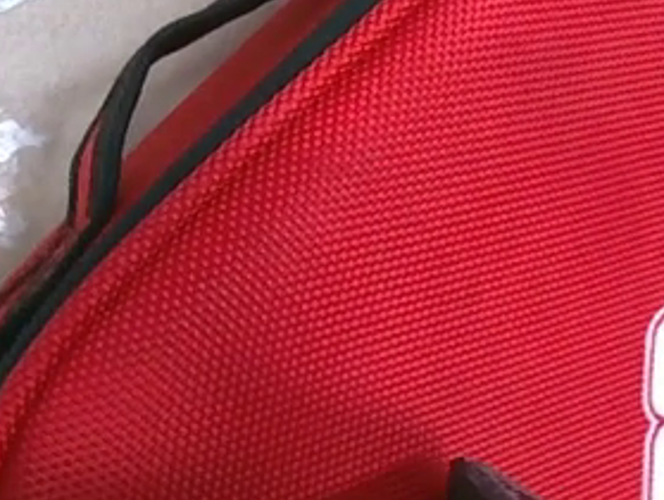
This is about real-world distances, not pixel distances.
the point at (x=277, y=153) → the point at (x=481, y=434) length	2 in.
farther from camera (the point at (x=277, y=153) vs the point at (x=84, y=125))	The point at (x=84, y=125).
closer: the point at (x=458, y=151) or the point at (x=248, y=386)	The point at (x=248, y=386).
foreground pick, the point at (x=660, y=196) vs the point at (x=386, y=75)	The point at (x=386, y=75).
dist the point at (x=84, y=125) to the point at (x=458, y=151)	4 in.
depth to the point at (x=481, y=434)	6 in.
